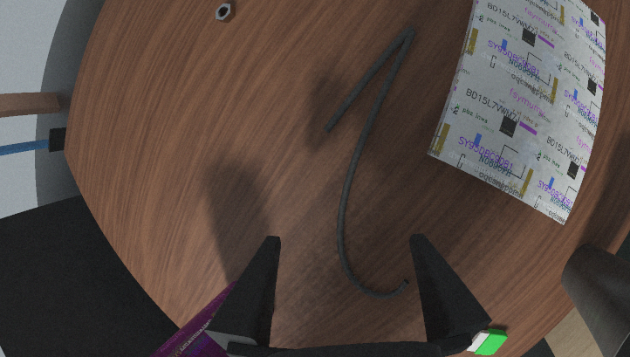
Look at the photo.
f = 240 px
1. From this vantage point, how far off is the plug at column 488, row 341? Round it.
15 cm.
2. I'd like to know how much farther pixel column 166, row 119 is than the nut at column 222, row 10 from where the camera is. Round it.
4 cm.
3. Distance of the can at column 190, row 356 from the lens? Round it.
11 cm.
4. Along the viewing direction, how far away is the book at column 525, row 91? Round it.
11 cm.
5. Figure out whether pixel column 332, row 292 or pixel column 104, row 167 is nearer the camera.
Pixel column 332, row 292.
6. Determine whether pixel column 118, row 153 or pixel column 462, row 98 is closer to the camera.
Pixel column 462, row 98.
